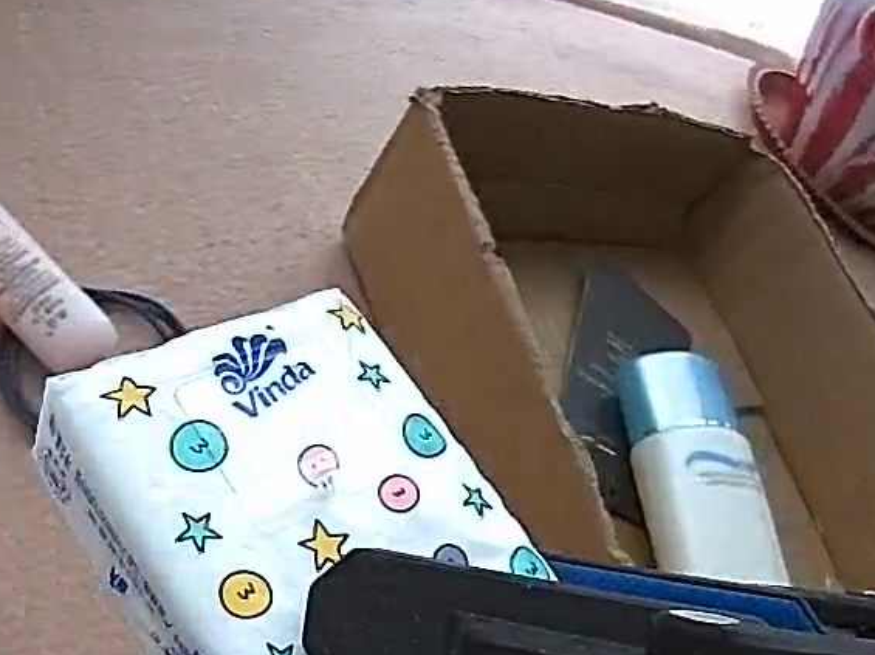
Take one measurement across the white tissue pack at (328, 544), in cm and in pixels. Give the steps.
Real span: about 4.9 cm
Edge pixels: (158, 650), (469, 458)
Span in pixels = sqrt((469 - 158)^2 + (650 - 458)^2) = 365 px
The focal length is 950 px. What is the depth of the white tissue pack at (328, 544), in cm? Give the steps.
Distance = focal length * real span / span in pixels = 950 * 4.9 / 365 = 12.8 cm
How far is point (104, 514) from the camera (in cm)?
11.5
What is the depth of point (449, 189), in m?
0.245
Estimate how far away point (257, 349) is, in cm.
12.7
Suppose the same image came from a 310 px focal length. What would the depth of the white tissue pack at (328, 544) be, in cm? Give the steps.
Distance = focal length * real span / span in pixels = 310 * 4.9 / 365 = 4.2 cm
